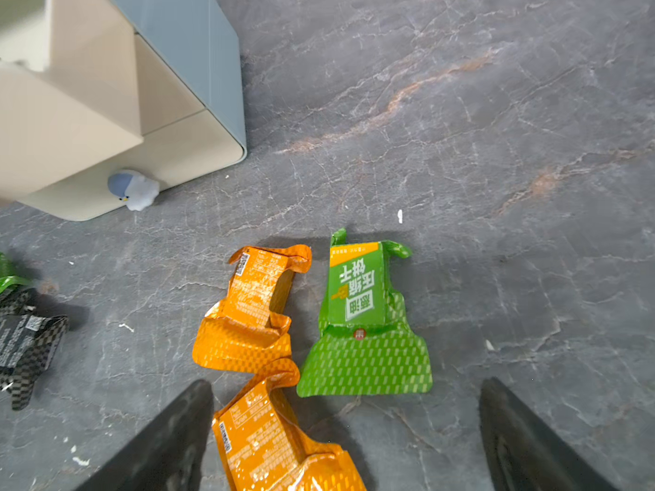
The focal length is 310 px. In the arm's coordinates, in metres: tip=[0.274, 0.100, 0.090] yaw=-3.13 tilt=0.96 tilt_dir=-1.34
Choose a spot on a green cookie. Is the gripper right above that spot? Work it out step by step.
Green cookie: at (362, 323)
Going straight down, the gripper lands at: (389, 384)
Error right in the picture ≈ -0.013 m
Error up in the picture ≈ 0.026 m
Picture right, in the arm's axes = (cos(yaw), sin(yaw)) = (cos(-3.13), sin(-3.13)) = (-1.000, -0.012)
Picture up, in the arm's axes = (-sin(yaw), cos(yaw)) = (0.012, -1.000)
Move = error right · picture right + error up · picture up = -0.013 · (-1.000, -0.012) + 0.026 · (0.012, -1.000) = (0.013, -0.026) m
Goal = tip + move = (0.274, 0.100) + (0.013, -0.026) = (0.287, 0.074) m
Distance to move = √(0.013² + (-0.026)²) = 0.029 m
Lined up (within 0.02 m)? 0.029 ≥ 0.02, so no
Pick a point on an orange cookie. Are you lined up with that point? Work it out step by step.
Orange cookie: at (272, 444)
Going straight down, the gripper lands at: (389, 384)
Error right in the picture ≈ -0.058 m
Error up in the picture ≈ -0.025 m
Picture right, in the arm's axes = (cos(yaw), sin(yaw)) = (cos(-3.13), sin(-3.13)) = (-1.000, -0.012)
Picture up, in the arm's axes = (-sin(yaw), cos(yaw)) = (0.012, -1.000)
Move = error right · picture right + error up · picture up = -0.058 · (-1.000, -0.012) + (-0.025) · (0.012, -1.000) = (0.058, 0.026) m
Goal = tip + move = (0.274, 0.100) + (0.058, 0.026) = (0.332, 0.126) m
Distance to move = √(0.058² + 0.026²) = 0.064 m
Lined up (within 0.02 m)? 0.064 ≥ 0.02, so no
